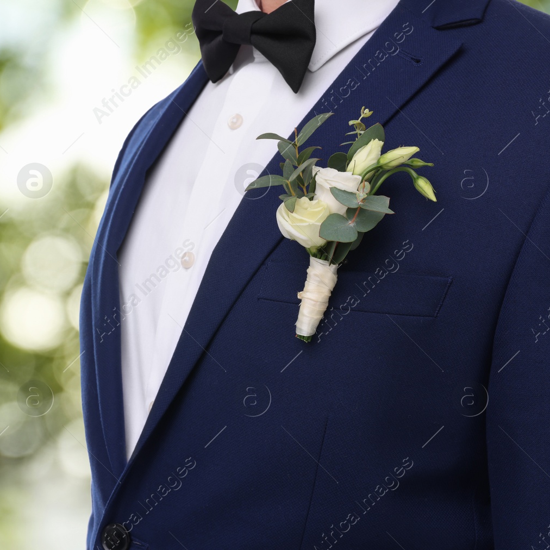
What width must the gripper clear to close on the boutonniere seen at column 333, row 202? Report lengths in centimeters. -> The breadth of the boutonniere seen at column 333, row 202 is about 10 centimetres.
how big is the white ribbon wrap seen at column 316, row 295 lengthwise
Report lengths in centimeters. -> A ruler laid along the white ribbon wrap seen at column 316, row 295 would read about 4 centimetres.
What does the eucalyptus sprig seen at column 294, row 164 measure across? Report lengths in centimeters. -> The eucalyptus sprig seen at column 294, row 164 is approximately 4 centimetres in width.
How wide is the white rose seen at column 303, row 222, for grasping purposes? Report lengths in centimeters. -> The white rose seen at column 303, row 222 is roughly 3 centimetres across.
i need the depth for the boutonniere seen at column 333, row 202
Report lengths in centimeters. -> The camera sees the boutonniere seen at column 333, row 202 at a depth of 53 centimetres.
